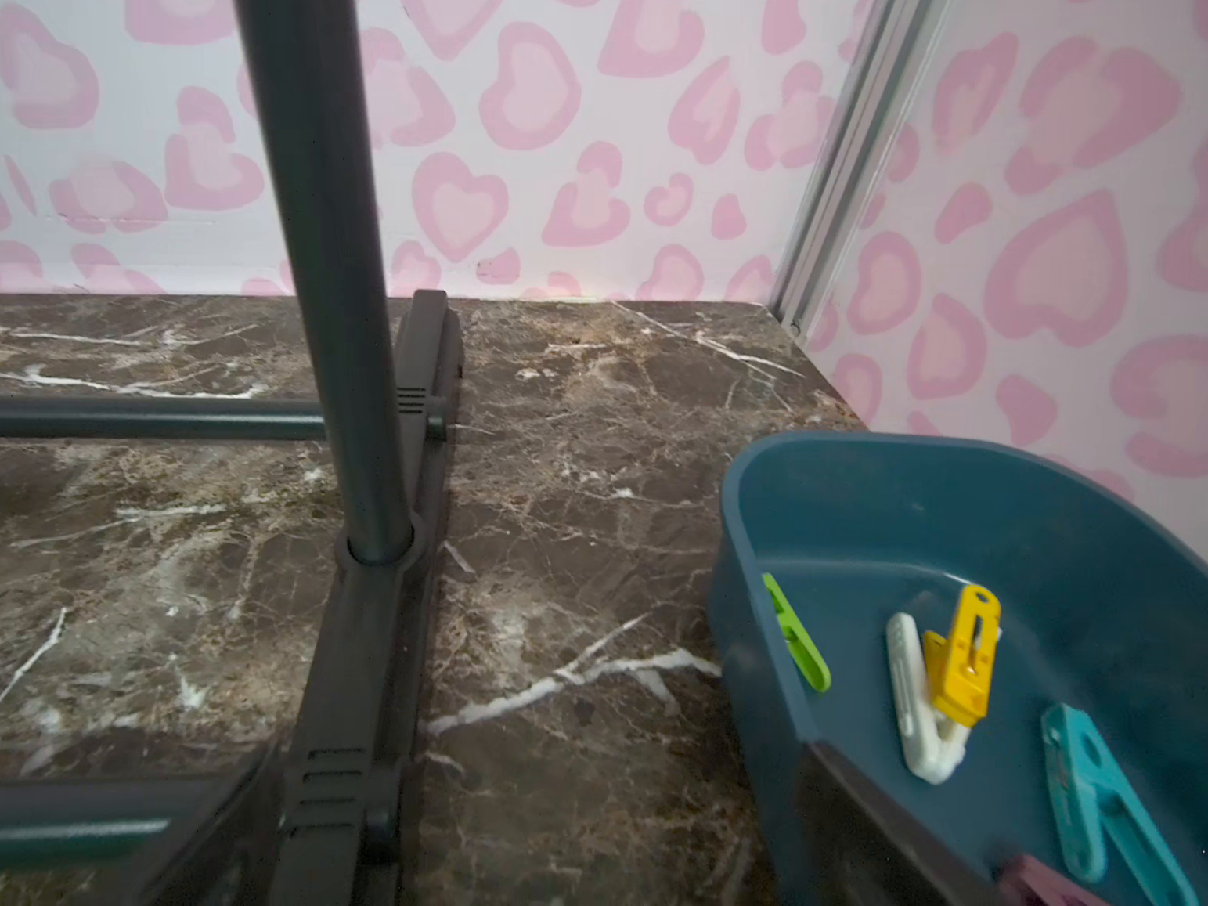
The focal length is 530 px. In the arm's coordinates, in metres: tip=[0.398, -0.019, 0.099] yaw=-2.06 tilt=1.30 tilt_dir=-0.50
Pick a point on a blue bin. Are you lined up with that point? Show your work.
Blue bin: at (850, 454)
Spot straight below the gripper: (525, 866)
Gap right in the image ≈ 0.128 m
Gap up in the image ≈ 0.121 m
Image right, in the arm's axes = (cos(yaw), sin(yaw)) = (cos(-2.06), sin(-2.06)) = (-0.470, -0.883)
Image up, in the arm's axes = (-sin(yaw), cos(yaw)) = (0.883, -0.470)
Move = gap right × image right + gap up × image up = 0.128 × (-0.470, -0.883) + 0.121 × (0.883, -0.470) = (0.047, -0.170) m
Target = tip + move = (0.398, -0.019) + (0.047, -0.170) = (0.445, -0.189) m
Length of the move = √(0.047² + (-0.170)²) = 0.176 m
Lined up (within 0.02 m)? 0.176 ≥ 0.02, so no
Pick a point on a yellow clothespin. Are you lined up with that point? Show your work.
Yellow clothespin: at (965, 658)
Spot straight below the gripper: (525, 866)
Gap right in the image ≈ 0.154 m
Gap up in the image ≈ 0.056 m
Image right, in the arm's axes = (cos(yaw), sin(yaw)) = (cos(-2.06), sin(-2.06)) = (-0.470, -0.883)
Image up, in the arm's axes = (-sin(yaw), cos(yaw)) = (0.883, -0.470)
Move = gap right × image right + gap up × image up = 0.154 × (-0.470, -0.883) + 0.056 × (0.883, -0.470) = (-0.023, -0.162) m
Target = tip + move = (0.398, -0.019) + (-0.023, -0.162) = (0.375, -0.181) m
Length of the move = √((-0.023)² + (-0.162)²) = 0.164 m
Lined up (within 0.02 m)? 0.164 ≥ 0.02, so no
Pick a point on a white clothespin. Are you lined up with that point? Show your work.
White clothespin: at (913, 703)
Spot straight below the gripper: (525, 866)
Gap right in the image ≈ 0.138 m
Gap up in the image ≈ 0.046 m
Image right, in the arm's axes = (cos(yaw), sin(yaw)) = (cos(-2.06), sin(-2.06)) = (-0.470, -0.883)
Image up, in the arm's axes = (-sin(yaw), cos(yaw)) = (0.883, -0.470)
Move = gap right × image right + gap up × image up = 0.138 × (-0.470, -0.883) + 0.046 × (0.883, -0.470) = (-0.024, -0.143) m
Target = tip + move = (0.398, -0.019) + (-0.024, -0.143) = (0.374, -0.162) m
Length of the move = √((-0.024)² + (-0.143)²) = 0.145 m
Lined up (within 0.02 m)? 0.145 ≥ 0.02, so no
